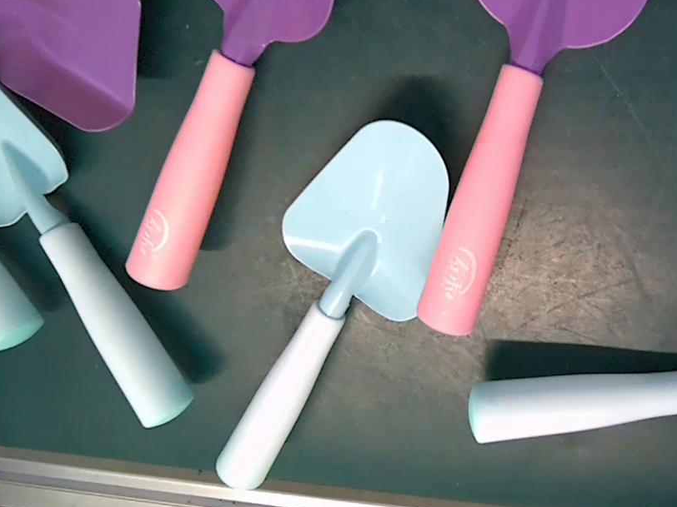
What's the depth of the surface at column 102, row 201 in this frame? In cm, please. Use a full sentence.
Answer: The photo places the surface at column 102, row 201 at a depth of 31.6 centimeters.
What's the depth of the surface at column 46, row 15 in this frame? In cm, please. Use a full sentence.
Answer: The photo places the surface at column 46, row 15 at a depth of 28.0 centimeters.
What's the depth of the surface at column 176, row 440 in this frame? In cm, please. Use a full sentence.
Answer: The photo places the surface at column 176, row 440 at a depth of 36.1 centimeters.
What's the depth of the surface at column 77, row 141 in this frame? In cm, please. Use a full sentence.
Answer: The photo places the surface at column 77, row 141 at a depth of 30.9 centimeters.
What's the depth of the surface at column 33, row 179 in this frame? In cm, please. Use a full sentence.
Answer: The photo places the surface at column 33, row 179 at a depth of 31.9 centimeters.
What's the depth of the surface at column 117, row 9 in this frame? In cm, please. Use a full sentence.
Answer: The photo places the surface at column 117, row 9 at a depth of 25.4 centimeters.
